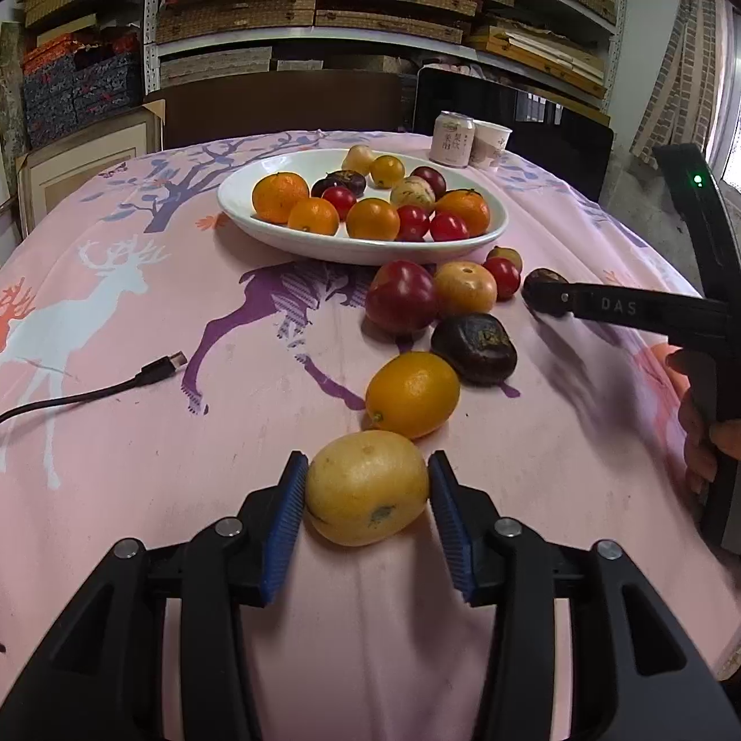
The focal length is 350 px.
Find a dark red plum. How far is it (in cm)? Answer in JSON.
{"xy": [402, 297], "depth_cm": 17.8}
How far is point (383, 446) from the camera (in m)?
0.110
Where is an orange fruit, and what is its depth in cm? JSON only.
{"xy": [412, 394], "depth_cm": 14.0}
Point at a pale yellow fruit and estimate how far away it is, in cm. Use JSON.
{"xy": [368, 488], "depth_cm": 9.9}
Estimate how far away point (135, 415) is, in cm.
14.7
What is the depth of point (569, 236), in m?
0.332
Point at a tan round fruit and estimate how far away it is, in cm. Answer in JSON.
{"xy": [465, 288], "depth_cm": 19.6}
